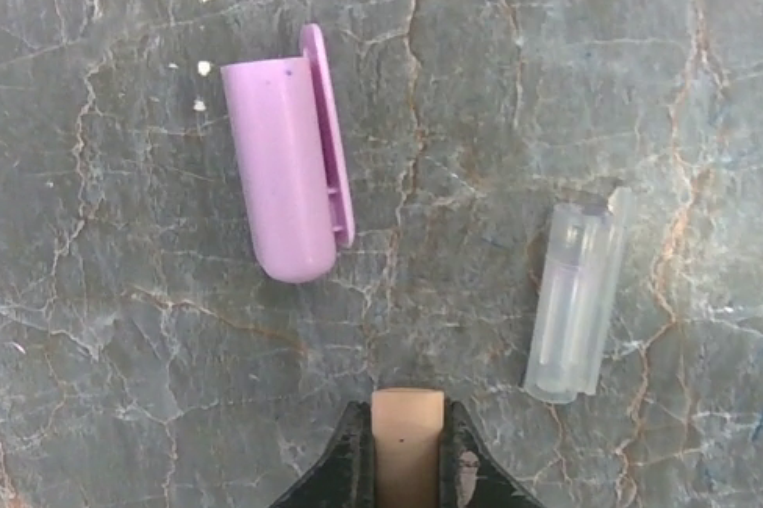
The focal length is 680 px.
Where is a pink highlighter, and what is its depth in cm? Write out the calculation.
Position in the image: (279, 88)
Opposite edges: (273, 60), (312, 278)
Size in pixels = sqrt((312 - 273)^2 + (278 - 60)^2) = 221 px
Actual size: about 3.8 cm
Depth = focal length * actual size / size in pixels = 680 * 3.8 / 221 = 11.7 cm
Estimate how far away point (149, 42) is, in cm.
13.3
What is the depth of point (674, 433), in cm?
14.9
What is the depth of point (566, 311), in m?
0.133
